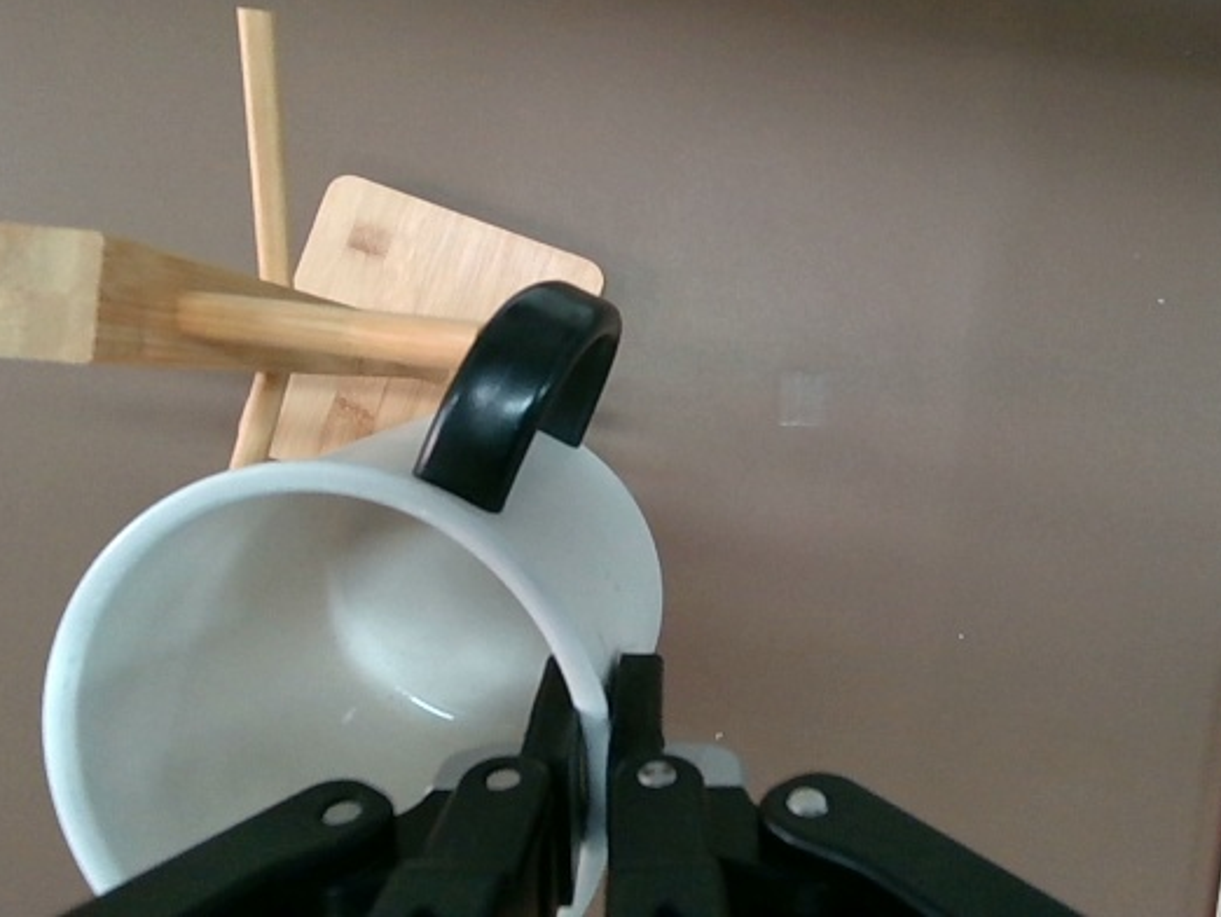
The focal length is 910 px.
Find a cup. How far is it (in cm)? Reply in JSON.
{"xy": [352, 611], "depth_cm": 19.5}
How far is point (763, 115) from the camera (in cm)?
51.4
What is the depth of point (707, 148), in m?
0.512
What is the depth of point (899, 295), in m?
0.513
